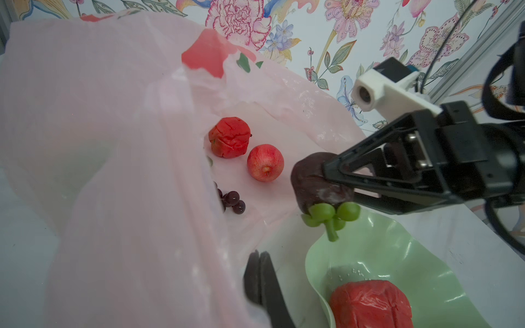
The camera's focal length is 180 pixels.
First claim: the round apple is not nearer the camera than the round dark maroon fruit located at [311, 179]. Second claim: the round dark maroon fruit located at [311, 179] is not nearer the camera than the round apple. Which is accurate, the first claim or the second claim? the first claim
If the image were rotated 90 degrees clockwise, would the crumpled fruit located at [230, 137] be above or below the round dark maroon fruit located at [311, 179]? above
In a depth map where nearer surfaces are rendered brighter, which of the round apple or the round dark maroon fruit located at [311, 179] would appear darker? the round apple
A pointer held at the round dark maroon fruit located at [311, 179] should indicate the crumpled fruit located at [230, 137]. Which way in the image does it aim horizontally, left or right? left
